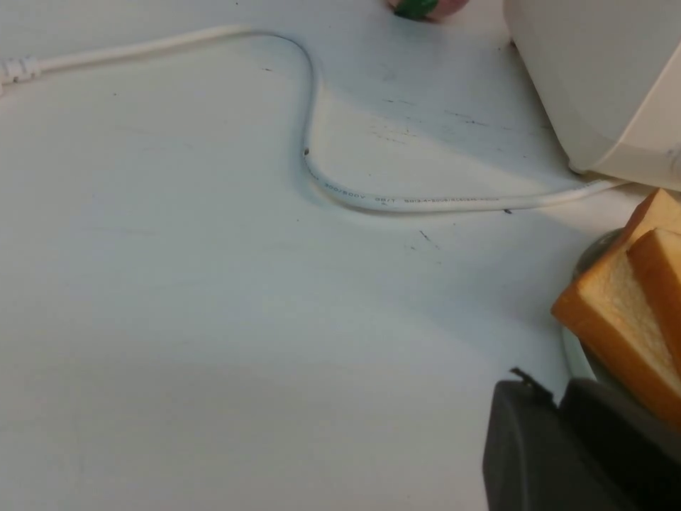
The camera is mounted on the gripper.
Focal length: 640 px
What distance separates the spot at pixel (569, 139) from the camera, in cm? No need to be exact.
39
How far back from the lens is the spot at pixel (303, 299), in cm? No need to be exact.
26
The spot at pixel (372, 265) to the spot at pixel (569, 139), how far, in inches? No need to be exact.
7
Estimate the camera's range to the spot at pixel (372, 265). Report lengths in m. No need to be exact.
0.29
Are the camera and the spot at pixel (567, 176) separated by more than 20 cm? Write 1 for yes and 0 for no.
1
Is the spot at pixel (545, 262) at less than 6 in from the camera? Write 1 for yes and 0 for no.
0
